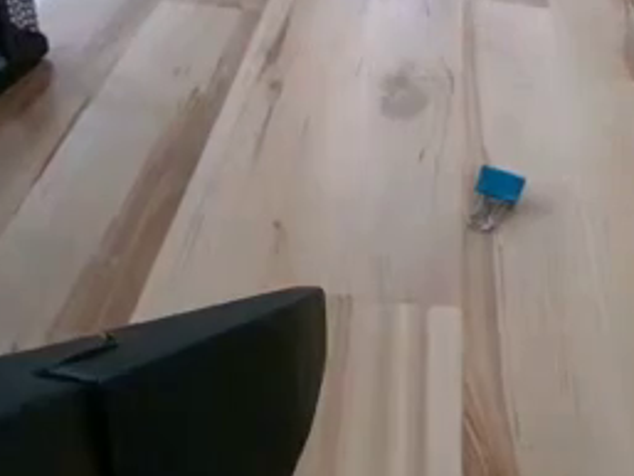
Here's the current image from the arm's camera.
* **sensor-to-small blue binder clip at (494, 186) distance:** 0.271 metres
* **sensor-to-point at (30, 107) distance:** 0.311 metres
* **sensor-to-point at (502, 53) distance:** 0.356 metres
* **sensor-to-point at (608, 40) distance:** 0.370 metres
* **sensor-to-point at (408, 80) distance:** 0.334 metres
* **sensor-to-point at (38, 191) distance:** 0.276 metres
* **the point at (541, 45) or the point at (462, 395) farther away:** The point at (541, 45)
